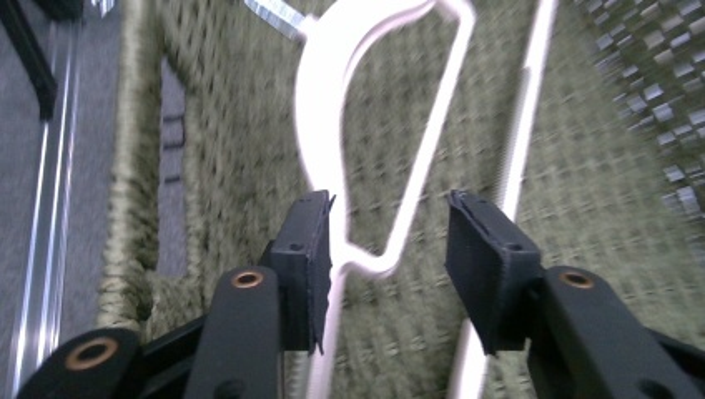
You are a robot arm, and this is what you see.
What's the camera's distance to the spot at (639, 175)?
~21.4cm
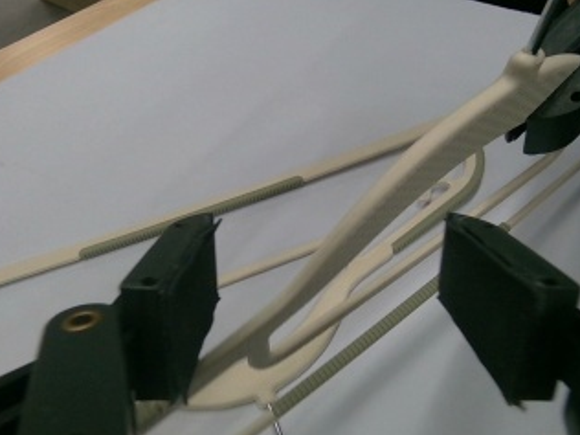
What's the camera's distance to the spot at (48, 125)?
~31.4cm
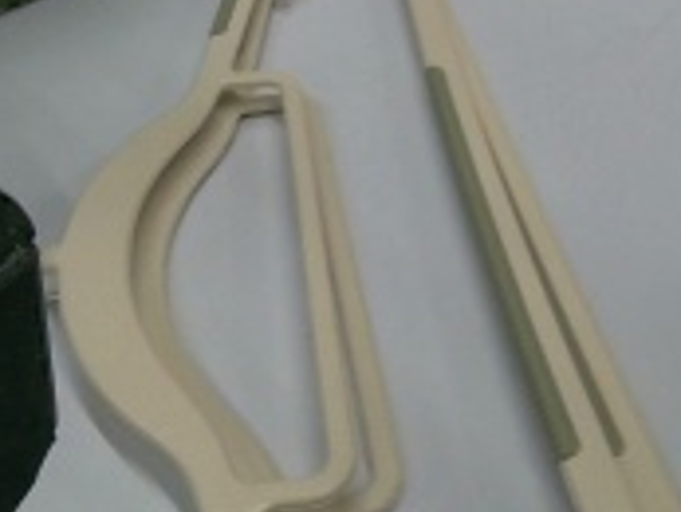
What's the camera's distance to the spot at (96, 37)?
~32.4cm
